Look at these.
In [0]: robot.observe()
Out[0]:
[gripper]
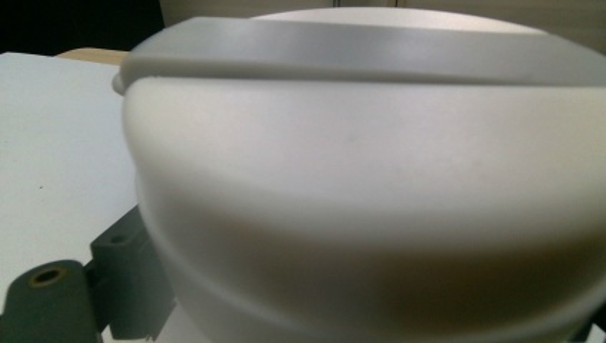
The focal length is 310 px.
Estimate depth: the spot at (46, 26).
79.5 cm

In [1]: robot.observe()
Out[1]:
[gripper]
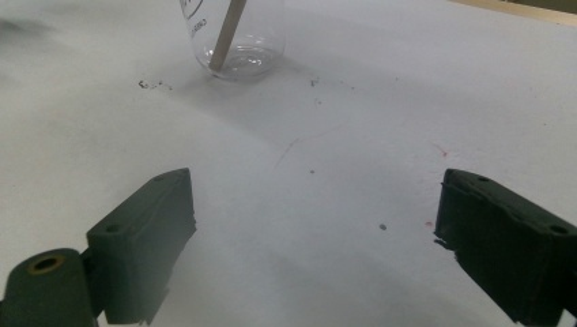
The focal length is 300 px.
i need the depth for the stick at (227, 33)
20.5 cm

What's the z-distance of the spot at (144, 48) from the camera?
26.5 cm

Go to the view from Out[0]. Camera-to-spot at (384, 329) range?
4.8 cm

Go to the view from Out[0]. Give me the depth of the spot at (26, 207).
18.6 cm

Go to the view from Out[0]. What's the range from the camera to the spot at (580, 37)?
109.6 cm

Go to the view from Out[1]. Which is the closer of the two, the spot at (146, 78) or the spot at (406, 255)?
The spot at (406, 255)

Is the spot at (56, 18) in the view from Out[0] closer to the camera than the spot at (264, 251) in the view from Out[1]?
No

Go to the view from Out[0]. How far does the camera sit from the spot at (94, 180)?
20.4 cm

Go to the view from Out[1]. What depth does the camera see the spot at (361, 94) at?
20.7 cm

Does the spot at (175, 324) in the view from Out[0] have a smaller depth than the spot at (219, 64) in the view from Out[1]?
Yes

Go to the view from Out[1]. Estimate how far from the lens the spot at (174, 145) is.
17.8 cm

